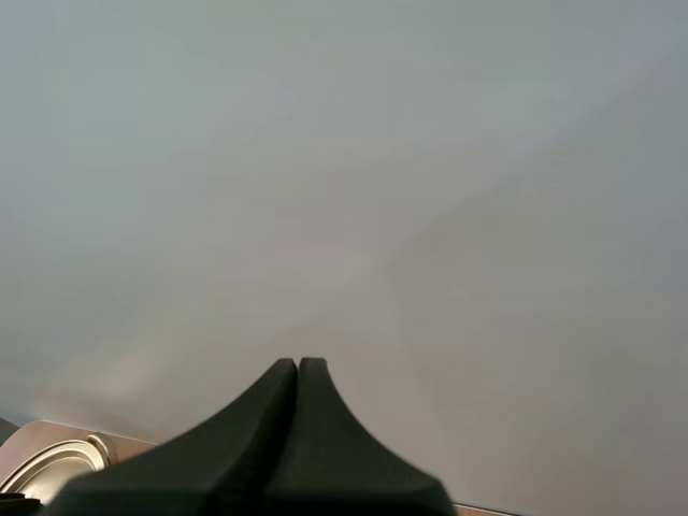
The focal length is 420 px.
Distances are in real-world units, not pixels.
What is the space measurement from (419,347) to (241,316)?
154 millimetres

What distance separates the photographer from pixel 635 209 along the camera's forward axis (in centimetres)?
21.3

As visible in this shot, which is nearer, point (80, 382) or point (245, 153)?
point (245, 153)

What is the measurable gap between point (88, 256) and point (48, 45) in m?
0.179

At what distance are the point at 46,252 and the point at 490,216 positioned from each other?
40.1 centimetres

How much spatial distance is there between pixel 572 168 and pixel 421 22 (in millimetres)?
104

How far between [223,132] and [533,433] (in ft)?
1.048

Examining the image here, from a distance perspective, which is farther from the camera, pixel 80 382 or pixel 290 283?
pixel 80 382

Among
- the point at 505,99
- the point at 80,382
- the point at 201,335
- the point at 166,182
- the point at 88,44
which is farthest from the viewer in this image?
the point at 80,382

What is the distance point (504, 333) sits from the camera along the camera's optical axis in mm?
280

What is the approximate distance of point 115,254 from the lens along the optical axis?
0.363 meters

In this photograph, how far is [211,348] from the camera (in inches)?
15.83

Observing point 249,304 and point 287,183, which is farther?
point 249,304

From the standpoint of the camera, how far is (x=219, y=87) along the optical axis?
24.5 centimetres

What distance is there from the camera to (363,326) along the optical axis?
31.7cm

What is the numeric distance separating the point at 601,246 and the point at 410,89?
5.31 inches

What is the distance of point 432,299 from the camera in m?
0.282

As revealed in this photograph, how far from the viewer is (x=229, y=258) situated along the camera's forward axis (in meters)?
0.322

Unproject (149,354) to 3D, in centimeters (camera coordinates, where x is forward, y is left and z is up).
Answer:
(44.9, 21.3, -10.0)

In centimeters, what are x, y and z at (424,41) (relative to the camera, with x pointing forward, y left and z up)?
(19.8, -3.7, 10.6)

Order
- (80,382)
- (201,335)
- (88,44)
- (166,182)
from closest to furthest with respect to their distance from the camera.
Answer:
(88,44) → (166,182) → (201,335) → (80,382)

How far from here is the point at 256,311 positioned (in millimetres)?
348

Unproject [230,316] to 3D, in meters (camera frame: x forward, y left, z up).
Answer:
(0.363, 0.101, -0.047)
